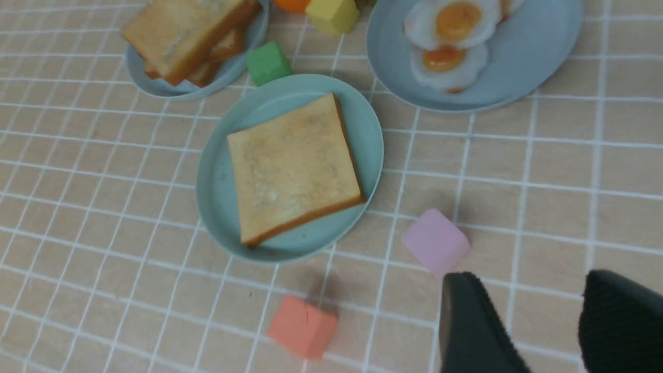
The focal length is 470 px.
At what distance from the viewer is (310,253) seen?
385 mm

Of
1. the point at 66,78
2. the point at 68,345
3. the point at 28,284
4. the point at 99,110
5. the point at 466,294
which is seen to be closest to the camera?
the point at 466,294

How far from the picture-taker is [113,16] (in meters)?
0.65

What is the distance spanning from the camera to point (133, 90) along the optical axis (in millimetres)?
572

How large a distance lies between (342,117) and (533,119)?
0.17 metres

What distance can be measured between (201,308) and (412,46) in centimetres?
31.1

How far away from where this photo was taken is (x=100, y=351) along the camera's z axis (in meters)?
0.45

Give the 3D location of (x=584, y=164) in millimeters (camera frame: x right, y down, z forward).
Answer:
(185, -23, 360)

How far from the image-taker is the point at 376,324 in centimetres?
36.8

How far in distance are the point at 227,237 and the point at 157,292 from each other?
9.0cm

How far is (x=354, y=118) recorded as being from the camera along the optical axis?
0.43 meters

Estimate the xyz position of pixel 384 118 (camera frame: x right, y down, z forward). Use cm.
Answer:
(4.0, -7.1, 43.7)

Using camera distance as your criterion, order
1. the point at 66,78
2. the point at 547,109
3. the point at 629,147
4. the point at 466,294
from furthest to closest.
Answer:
the point at 66,78
the point at 547,109
the point at 629,147
the point at 466,294

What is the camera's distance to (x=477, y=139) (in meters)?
0.40

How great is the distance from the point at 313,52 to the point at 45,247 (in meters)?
0.36

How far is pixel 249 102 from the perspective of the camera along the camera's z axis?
0.47 metres

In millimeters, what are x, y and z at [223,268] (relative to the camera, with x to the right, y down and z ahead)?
(-109, 68, 433)

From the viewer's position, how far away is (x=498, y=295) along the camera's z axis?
1.133 feet

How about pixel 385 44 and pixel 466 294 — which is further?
pixel 385 44

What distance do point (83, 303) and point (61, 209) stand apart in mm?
124

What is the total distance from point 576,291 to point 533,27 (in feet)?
0.76

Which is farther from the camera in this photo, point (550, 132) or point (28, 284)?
point (28, 284)

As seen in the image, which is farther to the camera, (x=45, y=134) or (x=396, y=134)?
(x=45, y=134)
